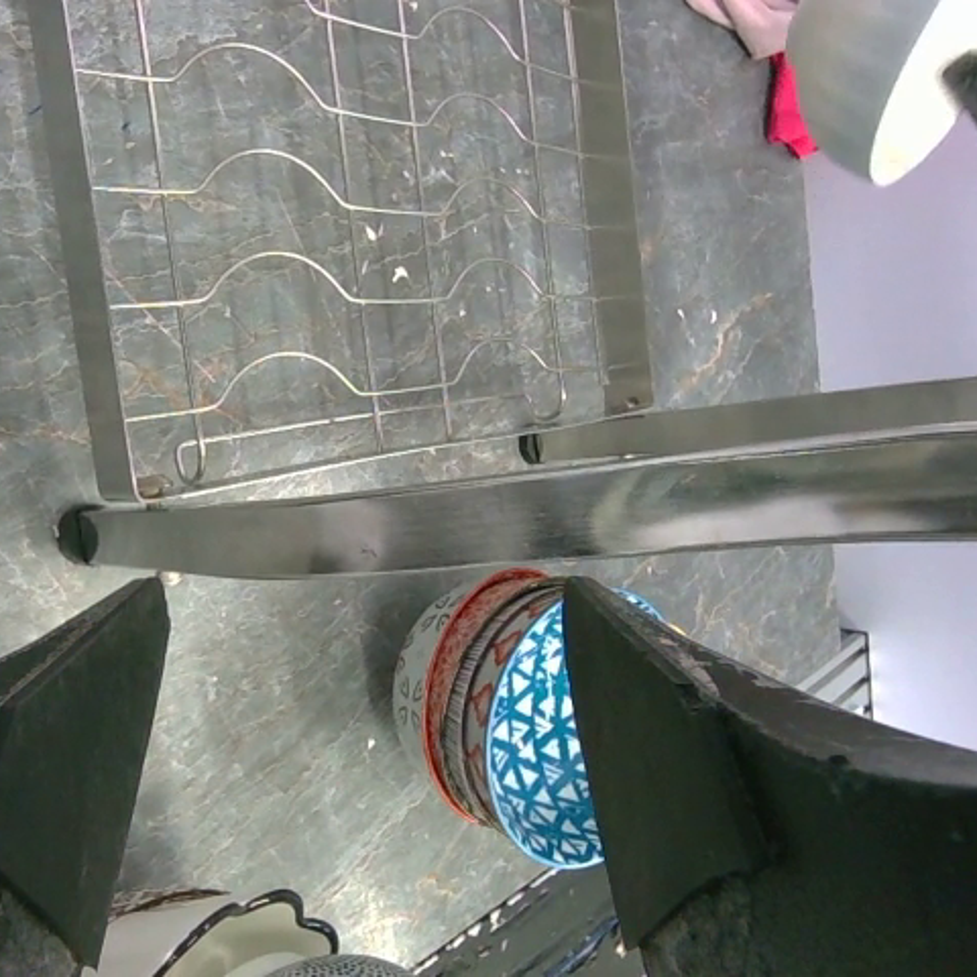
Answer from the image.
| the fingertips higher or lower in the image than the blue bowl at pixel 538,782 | higher |
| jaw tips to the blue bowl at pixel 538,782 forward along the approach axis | 27 millimetres |
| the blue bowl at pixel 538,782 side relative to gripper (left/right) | right |
